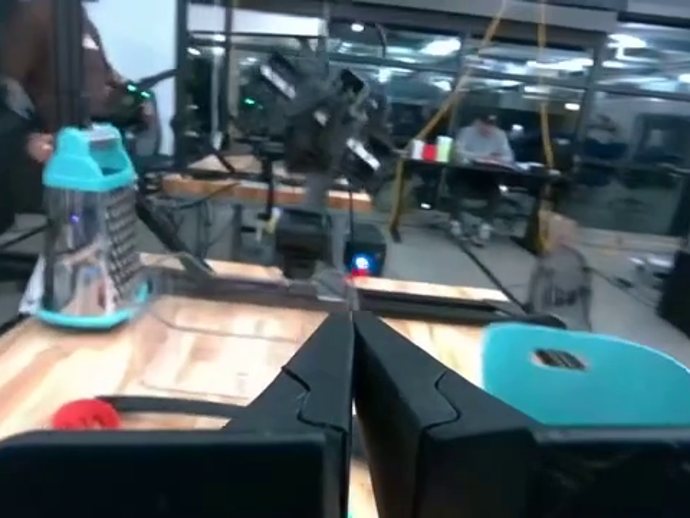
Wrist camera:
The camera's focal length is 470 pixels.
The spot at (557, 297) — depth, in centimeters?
246.6 centimeters
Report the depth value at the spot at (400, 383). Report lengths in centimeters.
7.1 centimeters
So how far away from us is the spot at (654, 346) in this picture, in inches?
109.4 inches
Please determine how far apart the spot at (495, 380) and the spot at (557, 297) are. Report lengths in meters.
2.176 meters
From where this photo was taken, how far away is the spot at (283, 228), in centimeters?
72.2 centimeters
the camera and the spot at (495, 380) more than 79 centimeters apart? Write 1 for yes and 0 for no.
0
